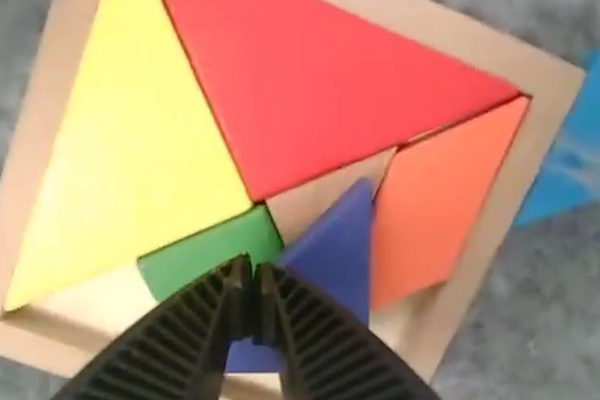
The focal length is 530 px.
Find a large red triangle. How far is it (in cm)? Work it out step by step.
Pixel: (295, 71)
Edges: (246, 186), (327, 3)
Span in the image = sqrt((327 - 246)^2 + (186 - 3)^2) = 200 px
Physical span ≈ 4.7 cm
Distance from the camera = focal length * physical span / span in the image = 530 * 4.7 / 200 = 12.5 cm
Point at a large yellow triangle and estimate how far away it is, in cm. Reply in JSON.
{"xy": [133, 142], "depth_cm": 12.7}
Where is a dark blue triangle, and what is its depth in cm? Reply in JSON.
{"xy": [330, 247], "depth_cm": 12.0}
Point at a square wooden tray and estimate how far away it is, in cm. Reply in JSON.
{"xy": [25, 172], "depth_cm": 12.9}
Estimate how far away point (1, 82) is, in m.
0.133
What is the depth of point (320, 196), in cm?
13.0
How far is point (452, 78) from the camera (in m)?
0.126
